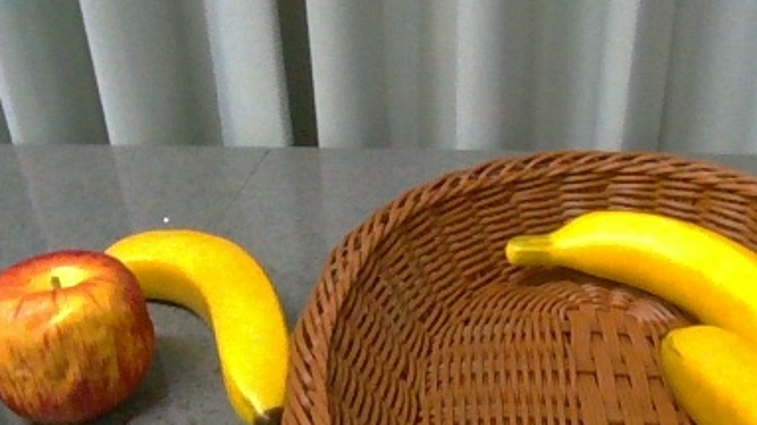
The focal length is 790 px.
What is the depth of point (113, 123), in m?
0.657
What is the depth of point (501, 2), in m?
0.599
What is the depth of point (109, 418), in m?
0.350
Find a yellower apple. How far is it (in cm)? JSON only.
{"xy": [58, 321], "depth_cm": 31.7}
